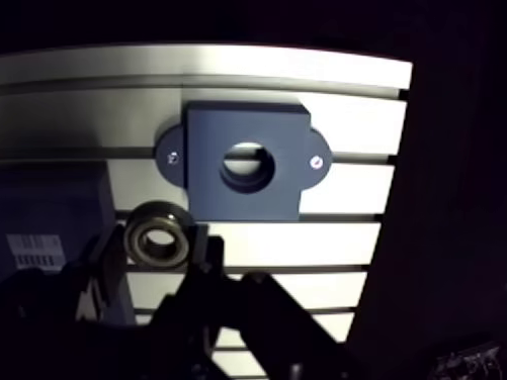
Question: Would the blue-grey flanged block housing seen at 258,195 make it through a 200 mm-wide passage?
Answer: Yes

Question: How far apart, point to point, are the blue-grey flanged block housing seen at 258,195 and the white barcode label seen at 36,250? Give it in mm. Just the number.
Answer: 186

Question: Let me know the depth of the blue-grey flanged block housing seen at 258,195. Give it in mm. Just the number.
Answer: 251

